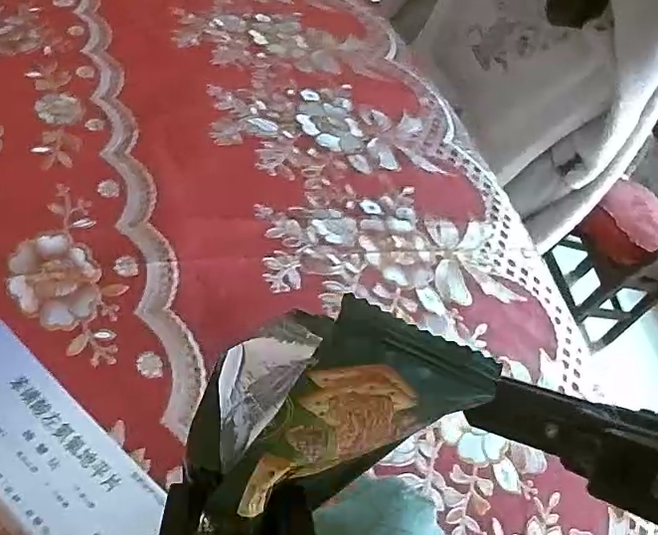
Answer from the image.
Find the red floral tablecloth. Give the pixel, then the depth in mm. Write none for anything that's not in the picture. [65, 126], 306 mm
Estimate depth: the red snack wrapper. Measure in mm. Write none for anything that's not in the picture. none
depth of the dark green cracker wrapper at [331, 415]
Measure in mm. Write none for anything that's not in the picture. 110 mm
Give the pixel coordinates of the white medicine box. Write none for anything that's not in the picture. [43, 454]
